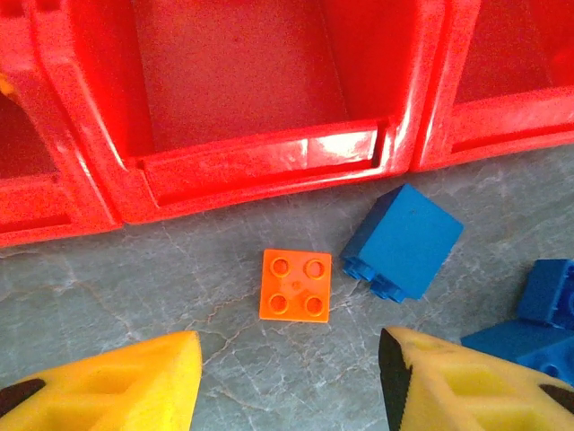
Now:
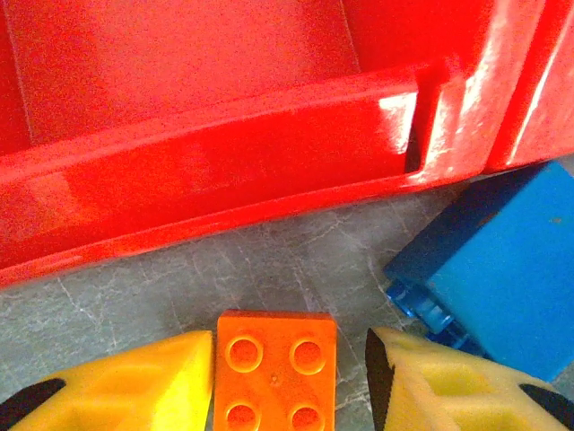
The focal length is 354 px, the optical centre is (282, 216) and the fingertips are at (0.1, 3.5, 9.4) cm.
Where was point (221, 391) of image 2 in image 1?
[267, 289]
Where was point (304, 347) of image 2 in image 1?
[314, 264]
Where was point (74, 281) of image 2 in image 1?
[174, 229]
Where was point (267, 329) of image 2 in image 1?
[293, 255]
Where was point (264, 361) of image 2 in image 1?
[291, 271]
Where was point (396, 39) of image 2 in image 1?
[367, 103]
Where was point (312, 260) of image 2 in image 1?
[317, 223]
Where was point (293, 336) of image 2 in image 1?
[308, 258]
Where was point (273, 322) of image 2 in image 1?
[296, 253]
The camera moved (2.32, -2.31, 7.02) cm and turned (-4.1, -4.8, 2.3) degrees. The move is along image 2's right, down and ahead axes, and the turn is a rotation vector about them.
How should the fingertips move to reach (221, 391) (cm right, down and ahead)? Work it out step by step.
In image 1: (267, 289)
Lens distortion: small
With the camera's turn undone = (267, 289) rotated by (4.1, 4.8, -2.3) degrees = (299, 263)
Parallax in y = 263 − 391 = -128 px
Pixels from centre = 263 − 216 = 47 px
Depth = (focal length × move down − pixels from centre × move ahead) / parallax = (354 × (-2.31) − 47 × 7.02) / (-128) = (-817.74 − 329.94) / (-128) = -1147.68 / (-128) = 9.0 cm
Right of the camera = (x − centre x) × depth / focal length = (221 − 282) × 9.0 / 354 = -1.6 cm
Down from the camera = (y − centre y) × depth / focal length = (391 − 216) × 9.0 / 354 = 4.4 cm
From the fingertips = (right, down, depth) − fingertips = (-1.6, 4.4, 9.0) − (0.1, 3.5, 9.4) = (-1.7, 0.9, -0.4) cm
Would the fingertips close on that exact spot? yes
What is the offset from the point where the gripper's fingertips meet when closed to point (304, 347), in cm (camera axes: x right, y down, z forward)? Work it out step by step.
In image 1: (314, 264)
Lens distortion: small
With the camera's turn undone = (314, 264) rotated by (4.1, 4.8, -2.3) degrees = (345, 237)
Parallax in y = 237 − 347 = -110 px
Pixels from centre = 237 − 216 = 21 px
Depth = (focal length × move down − pixels from centre × move ahead) / parallax = (354 × (-2.31) − 21 × 7.02) / (-110) = (-817.74 − 147.42) / (-110) = -965.16 / (-110) = 8.8 cm
Right of the camera = (x − centre x) × depth / focal length = (304 − 282) × 8.8 / 354 = 0.5 cm
Down from the camera = (y − centre y) × depth / focal length = (347 − 216) × 8.8 / 354 = 3.3 cm
From the fingertips = (right, down, depth) − fingertips = (0.5, 3.3, 8.8) − (0.1, 3.5, 9.4) = (0.4, -0.2, -0.6) cm
Would the fingertips close on that exact spot? yes
